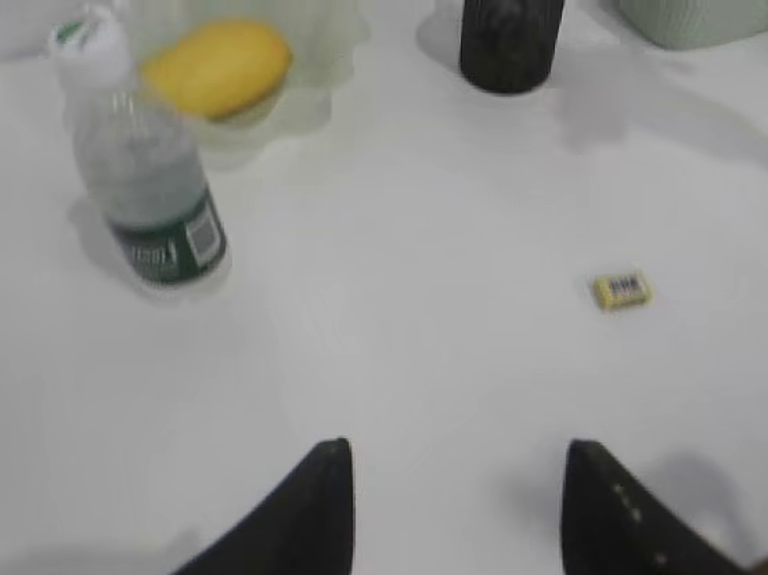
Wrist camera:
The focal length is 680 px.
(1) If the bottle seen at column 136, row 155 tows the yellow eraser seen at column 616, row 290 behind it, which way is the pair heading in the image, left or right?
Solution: Left
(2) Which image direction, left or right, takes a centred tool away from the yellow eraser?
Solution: Left
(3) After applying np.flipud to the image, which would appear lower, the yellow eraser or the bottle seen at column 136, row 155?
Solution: The bottle
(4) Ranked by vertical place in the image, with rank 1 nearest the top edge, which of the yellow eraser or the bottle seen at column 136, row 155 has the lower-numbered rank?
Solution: The bottle
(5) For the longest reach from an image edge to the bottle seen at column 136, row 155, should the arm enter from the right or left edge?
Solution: Right
